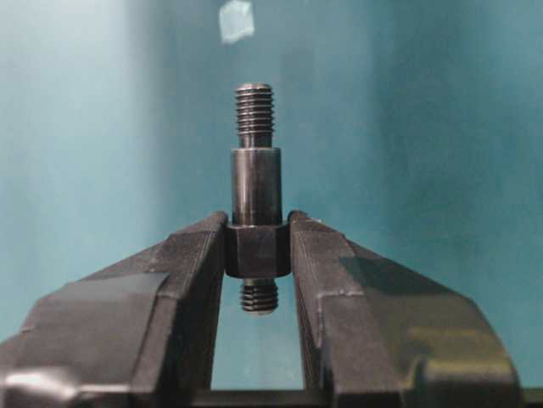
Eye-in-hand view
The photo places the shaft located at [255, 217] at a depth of 15.4 cm.
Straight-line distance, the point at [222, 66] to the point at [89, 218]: 7.4 cm.
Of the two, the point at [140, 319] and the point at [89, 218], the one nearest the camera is the point at [140, 319].
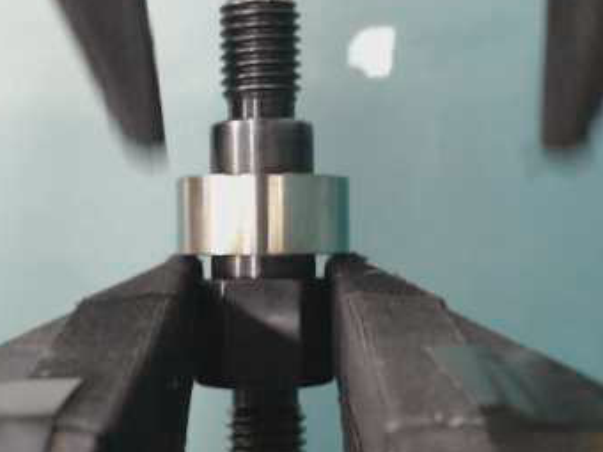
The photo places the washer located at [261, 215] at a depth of 14.9 cm.
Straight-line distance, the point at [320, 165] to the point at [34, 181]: 7.1 cm.
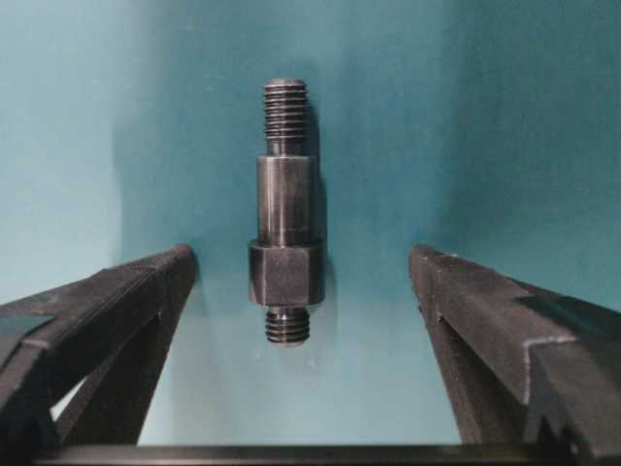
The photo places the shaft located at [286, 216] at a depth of 15.4 cm.
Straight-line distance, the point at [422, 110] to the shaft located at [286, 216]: 4.5 cm.
